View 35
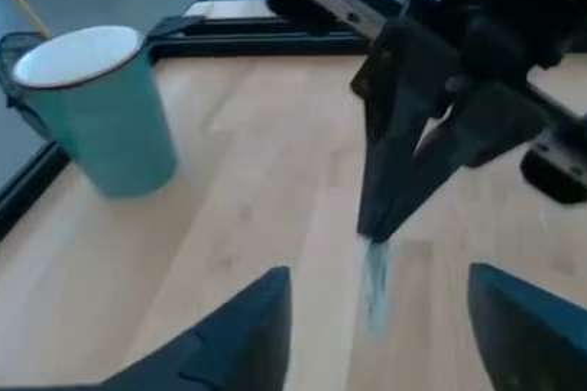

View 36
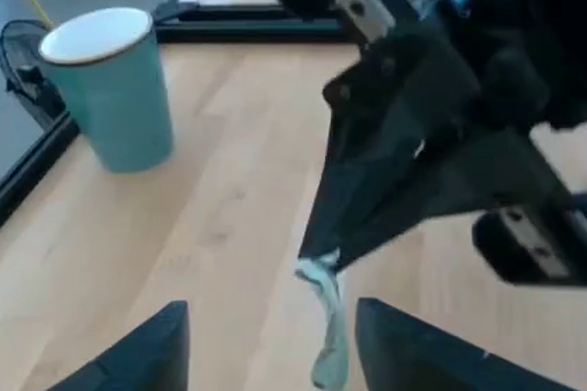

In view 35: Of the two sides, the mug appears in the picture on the left.
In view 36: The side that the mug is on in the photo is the left.
